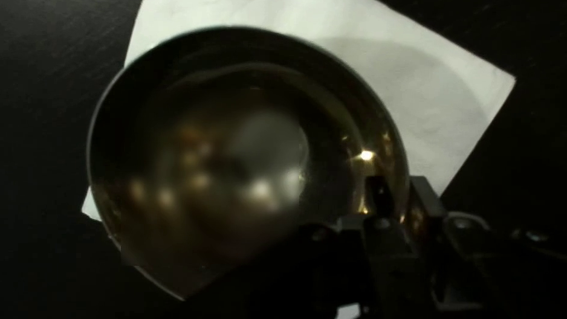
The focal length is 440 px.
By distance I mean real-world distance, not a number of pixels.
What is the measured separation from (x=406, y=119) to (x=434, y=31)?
41 mm

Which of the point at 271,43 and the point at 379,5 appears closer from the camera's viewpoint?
the point at 271,43

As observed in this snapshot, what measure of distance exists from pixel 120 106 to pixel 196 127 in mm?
32

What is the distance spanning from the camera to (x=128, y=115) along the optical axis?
0.551ft

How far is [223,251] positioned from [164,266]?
25 millimetres

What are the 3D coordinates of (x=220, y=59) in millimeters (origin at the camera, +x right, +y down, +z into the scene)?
(-23, -36, 164)

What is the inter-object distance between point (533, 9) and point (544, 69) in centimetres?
2.7

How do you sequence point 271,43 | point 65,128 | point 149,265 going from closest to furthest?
point 271,43, point 149,265, point 65,128

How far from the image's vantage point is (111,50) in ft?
0.717

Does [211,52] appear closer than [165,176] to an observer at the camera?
Yes

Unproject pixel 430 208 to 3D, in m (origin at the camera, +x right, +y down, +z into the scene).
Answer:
(0.047, 0.016, 0.139)

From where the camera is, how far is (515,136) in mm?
205

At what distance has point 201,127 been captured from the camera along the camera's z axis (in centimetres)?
18.6

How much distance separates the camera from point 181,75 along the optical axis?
16.7cm

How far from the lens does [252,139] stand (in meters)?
0.193

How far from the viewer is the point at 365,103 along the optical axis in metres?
0.158

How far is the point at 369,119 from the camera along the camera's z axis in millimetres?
164

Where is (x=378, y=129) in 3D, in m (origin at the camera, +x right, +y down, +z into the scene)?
(0.035, -0.011, 0.163)

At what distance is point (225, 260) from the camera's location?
0.189 m

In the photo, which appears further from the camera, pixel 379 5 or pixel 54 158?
pixel 54 158

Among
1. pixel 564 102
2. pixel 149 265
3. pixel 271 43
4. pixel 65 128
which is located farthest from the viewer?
pixel 65 128

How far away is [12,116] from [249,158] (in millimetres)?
135

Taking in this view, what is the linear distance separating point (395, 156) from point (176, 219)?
0.094 m
